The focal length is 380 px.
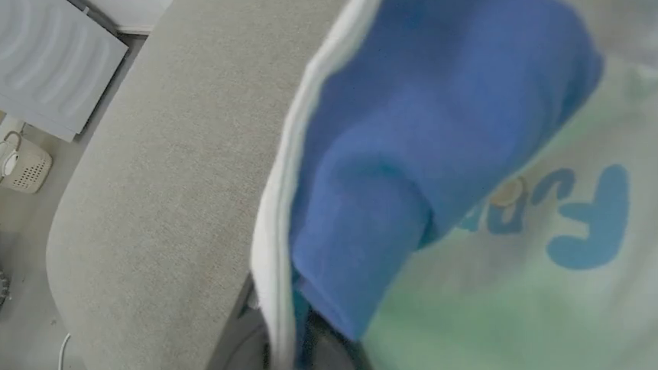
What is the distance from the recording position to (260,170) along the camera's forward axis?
0.26 metres

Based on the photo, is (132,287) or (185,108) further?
(185,108)

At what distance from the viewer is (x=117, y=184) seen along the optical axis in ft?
1.19

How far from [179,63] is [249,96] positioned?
15.2 cm

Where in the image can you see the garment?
(568, 366)

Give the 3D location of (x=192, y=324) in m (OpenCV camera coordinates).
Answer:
(-0.091, 0.093, 0.238)

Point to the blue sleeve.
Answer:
(416,131)

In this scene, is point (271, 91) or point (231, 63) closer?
point (271, 91)

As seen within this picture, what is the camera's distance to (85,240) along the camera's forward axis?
0.36m

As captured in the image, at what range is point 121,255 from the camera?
0.31 meters

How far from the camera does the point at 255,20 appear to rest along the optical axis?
36.6cm

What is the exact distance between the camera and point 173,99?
1.223ft

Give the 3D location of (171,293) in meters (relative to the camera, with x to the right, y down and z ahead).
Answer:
(-0.114, 0.079, 0.258)

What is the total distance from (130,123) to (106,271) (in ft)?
0.56

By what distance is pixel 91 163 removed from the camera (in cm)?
41.9

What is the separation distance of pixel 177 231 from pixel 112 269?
3.51 inches

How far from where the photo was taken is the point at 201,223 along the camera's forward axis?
0.880 ft

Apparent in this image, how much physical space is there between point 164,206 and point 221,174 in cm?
6.4
